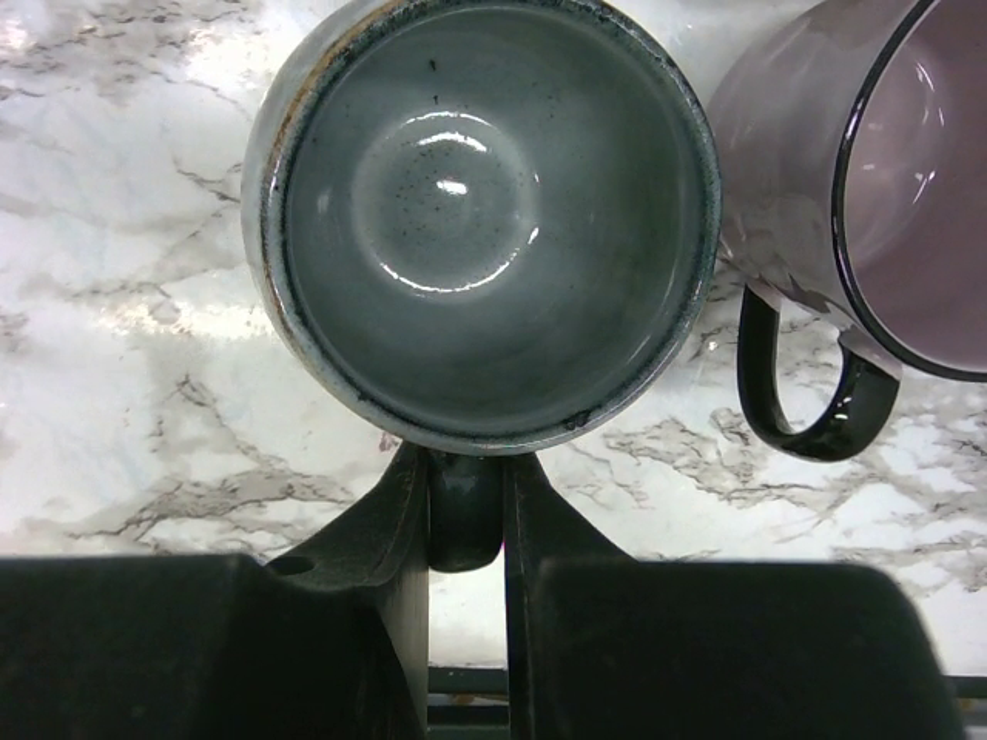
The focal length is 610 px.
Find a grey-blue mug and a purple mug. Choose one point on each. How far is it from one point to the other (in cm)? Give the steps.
Grey-blue mug: pixel (481, 181), depth ≈ 13.4 cm
Purple mug: pixel (852, 119), depth ≈ 10.8 cm
Difference across the image ≈ 6.7 cm
Depth difference = 13.4 - 10.8 = 2.6 cm
Total distance = sqrt(difference across the image^2 + depth difference^2) = sqrt(6.7^2 + 2.6^2) = 7.2 cm
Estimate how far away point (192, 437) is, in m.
0.215
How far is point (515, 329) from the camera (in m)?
0.136
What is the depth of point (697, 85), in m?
0.185
